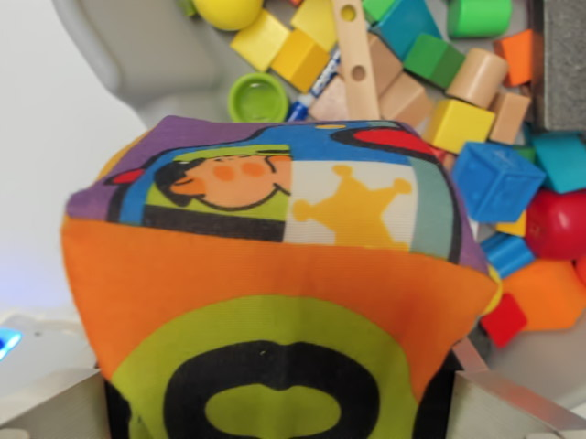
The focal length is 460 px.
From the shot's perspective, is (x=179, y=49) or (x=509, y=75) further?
(x=509, y=75)

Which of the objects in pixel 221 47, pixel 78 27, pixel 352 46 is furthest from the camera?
pixel 221 47

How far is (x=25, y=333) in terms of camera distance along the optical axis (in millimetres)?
517

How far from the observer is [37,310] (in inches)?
20.53

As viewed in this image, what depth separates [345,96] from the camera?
1.458ft

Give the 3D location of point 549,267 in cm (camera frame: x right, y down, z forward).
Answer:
(25.7, 4.8, 48.0)

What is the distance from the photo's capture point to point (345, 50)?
407mm

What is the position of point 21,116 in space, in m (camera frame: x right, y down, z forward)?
(-0.275, -0.103, 0.462)

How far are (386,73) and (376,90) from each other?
0.017 metres

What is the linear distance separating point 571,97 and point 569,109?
0.010 metres

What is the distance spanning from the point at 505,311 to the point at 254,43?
378 millimetres

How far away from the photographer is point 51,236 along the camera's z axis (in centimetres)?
49.8

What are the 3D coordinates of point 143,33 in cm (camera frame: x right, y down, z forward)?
(-12.8, -15.4, 38.1)

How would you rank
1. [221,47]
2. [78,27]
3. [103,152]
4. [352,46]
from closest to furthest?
[78,27], [352,46], [221,47], [103,152]

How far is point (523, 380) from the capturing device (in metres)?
0.484

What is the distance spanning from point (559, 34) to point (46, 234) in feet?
1.760

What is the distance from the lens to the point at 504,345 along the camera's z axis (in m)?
0.525

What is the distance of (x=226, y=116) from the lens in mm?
453

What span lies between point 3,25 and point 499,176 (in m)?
0.474

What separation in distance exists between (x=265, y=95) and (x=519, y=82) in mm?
245

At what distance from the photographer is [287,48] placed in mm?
429

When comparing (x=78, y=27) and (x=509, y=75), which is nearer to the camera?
(x=78, y=27)

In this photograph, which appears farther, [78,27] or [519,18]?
[519,18]
